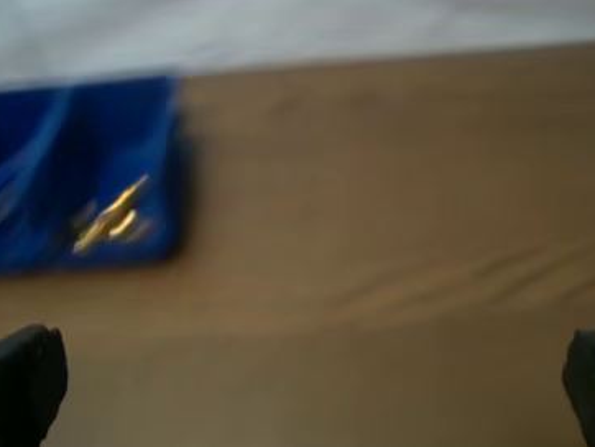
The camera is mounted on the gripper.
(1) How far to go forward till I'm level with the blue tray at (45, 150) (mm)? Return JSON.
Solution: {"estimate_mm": 280}
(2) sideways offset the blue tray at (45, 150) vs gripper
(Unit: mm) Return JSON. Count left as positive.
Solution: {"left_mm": 211}
